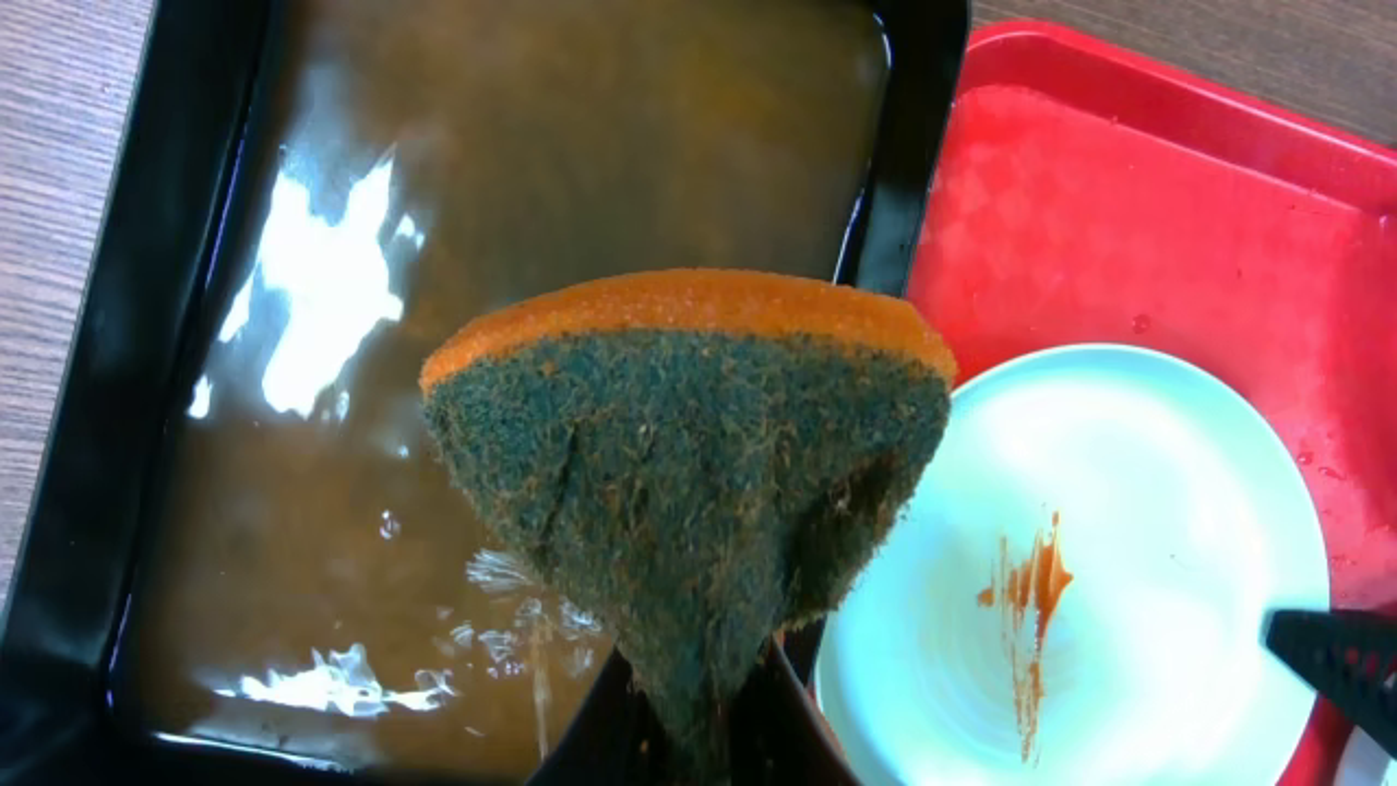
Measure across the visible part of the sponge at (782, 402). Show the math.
Physical size ~ 4.9 cm
Edge pixels: (552, 584), (908, 305)
Size in the image = sqrt((908 - 552)**2 + (584 - 305)**2) = 452 px
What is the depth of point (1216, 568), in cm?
25.5
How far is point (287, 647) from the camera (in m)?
0.199
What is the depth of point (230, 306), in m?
0.193
